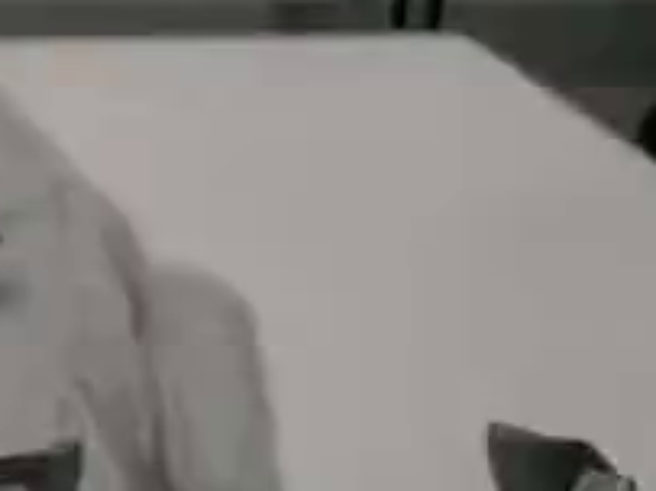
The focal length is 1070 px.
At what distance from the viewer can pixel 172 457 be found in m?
0.329

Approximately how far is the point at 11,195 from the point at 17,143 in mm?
57

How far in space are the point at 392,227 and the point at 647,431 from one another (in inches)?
6.60

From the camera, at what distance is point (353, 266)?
457 millimetres

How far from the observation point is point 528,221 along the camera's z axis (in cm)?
51.5

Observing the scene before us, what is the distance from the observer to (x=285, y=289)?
0.434 metres

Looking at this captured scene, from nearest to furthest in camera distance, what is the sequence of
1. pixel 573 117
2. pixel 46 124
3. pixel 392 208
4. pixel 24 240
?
pixel 24 240
pixel 392 208
pixel 46 124
pixel 573 117

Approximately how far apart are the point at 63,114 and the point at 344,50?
0.238m

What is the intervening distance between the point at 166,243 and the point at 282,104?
19.8 centimetres

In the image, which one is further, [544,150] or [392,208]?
[544,150]

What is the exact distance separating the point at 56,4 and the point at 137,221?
3.858 ft

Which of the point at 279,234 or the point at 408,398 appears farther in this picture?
the point at 279,234

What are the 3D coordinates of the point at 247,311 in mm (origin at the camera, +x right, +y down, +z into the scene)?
(-32, 26, 415)

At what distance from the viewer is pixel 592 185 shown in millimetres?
561

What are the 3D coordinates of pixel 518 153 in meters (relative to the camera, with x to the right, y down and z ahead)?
(0.103, -0.050, 0.593)

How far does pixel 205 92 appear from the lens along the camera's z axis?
2.136 feet

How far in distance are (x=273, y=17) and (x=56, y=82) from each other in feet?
3.419

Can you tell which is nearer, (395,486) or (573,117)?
(395,486)

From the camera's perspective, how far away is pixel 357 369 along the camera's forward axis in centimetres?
38.3

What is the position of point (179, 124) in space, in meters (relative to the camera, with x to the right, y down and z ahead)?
(-0.084, -0.068, 0.594)

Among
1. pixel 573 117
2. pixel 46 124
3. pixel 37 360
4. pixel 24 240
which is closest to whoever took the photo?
pixel 37 360

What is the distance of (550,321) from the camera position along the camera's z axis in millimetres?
427

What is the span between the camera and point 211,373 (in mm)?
373
